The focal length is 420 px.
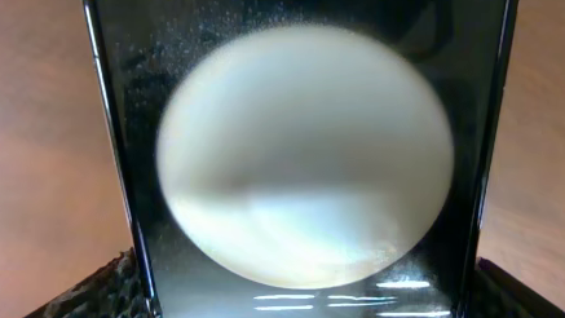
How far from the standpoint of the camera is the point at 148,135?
3.43 inches

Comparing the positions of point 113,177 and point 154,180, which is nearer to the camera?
point 154,180

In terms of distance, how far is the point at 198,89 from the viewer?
8.2 centimetres

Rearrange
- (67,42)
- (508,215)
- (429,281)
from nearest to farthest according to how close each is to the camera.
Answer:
1. (429,281)
2. (67,42)
3. (508,215)

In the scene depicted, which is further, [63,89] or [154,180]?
[63,89]

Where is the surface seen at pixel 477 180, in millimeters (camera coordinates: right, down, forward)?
(41, 5, 86)

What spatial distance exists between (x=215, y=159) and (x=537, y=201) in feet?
0.62

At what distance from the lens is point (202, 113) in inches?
3.31

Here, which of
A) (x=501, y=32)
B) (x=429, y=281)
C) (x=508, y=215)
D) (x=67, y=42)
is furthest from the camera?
(x=508, y=215)

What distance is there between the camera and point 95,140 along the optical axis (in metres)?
0.18

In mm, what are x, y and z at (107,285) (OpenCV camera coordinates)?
(-32, 23, 82)

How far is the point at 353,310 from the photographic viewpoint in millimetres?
103

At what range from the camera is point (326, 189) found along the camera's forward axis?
0.289ft

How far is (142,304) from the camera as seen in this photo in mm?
94

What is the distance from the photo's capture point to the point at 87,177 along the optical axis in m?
0.18

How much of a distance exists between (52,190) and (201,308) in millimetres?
115

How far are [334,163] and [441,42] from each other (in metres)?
0.03

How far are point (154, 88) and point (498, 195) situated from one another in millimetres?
182

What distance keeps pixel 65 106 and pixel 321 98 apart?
0.13 metres

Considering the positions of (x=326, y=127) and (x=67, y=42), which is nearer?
(x=326, y=127)

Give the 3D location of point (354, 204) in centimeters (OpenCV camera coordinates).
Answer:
(1.6, 1.0, 8.9)

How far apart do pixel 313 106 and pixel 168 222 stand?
41 millimetres

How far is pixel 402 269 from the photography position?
97mm
